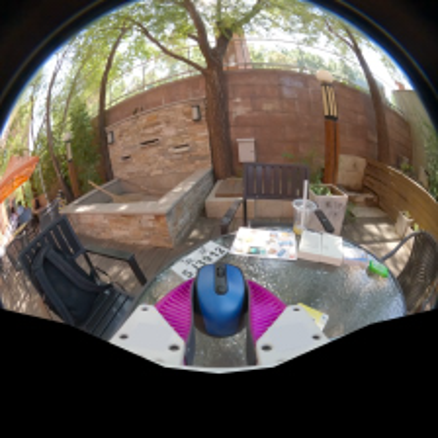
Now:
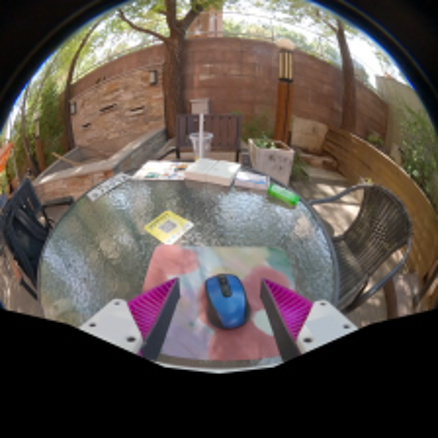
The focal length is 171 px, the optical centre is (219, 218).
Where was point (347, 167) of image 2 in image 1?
[386, 201]
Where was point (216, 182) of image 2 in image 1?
[328, 263]
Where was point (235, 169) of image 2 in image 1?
[340, 245]
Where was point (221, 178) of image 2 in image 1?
[334, 259]
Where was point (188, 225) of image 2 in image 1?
[324, 318]
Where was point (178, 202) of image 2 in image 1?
[305, 291]
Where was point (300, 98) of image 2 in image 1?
[339, 133]
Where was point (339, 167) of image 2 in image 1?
[379, 202]
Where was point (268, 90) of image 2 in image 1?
[310, 127]
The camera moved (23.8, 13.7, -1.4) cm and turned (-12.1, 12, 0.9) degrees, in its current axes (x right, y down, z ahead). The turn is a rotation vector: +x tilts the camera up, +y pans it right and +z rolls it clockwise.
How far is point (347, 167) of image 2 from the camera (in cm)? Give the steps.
In image 1: (386, 201)
Lens distortion: too large to triangulate
Estimated depth ≈ 229.6 cm
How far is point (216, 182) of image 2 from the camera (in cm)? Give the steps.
In image 1: (328, 263)
Lens distortion: too large to triangulate
Estimated depth ≈ 50.8 cm
